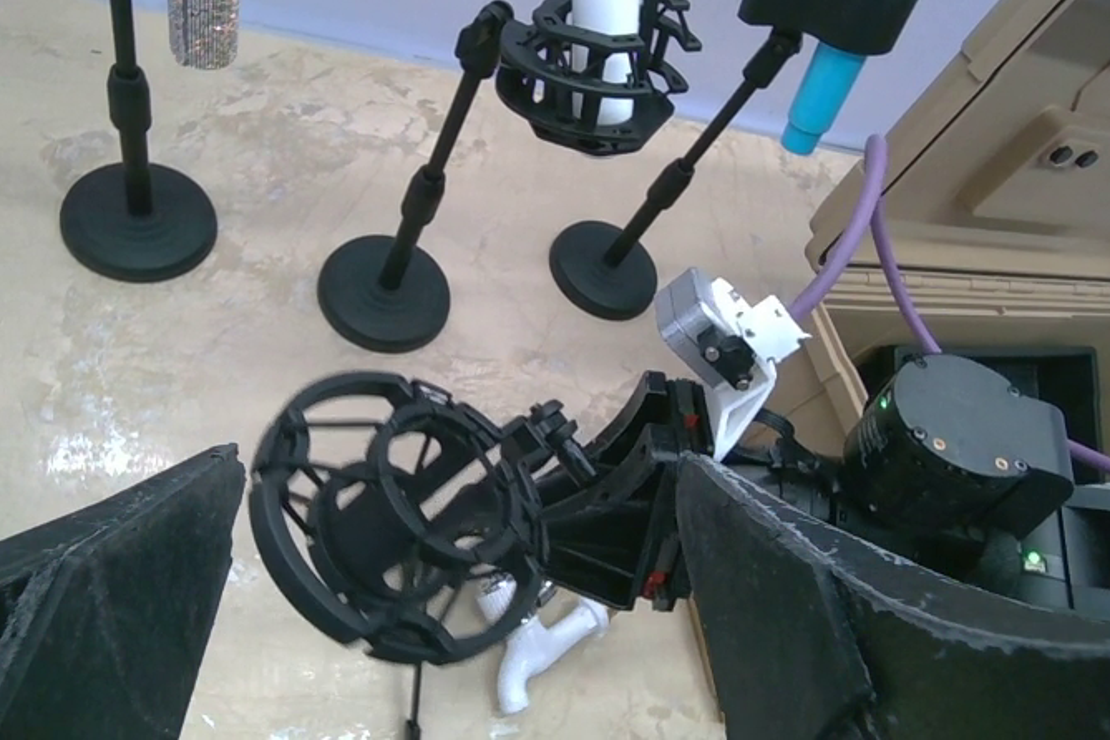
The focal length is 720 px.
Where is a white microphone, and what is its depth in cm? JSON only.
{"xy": [196, 10], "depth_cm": 39.7}
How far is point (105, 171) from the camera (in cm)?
54.7
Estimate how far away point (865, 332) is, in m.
0.573
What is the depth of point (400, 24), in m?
0.755
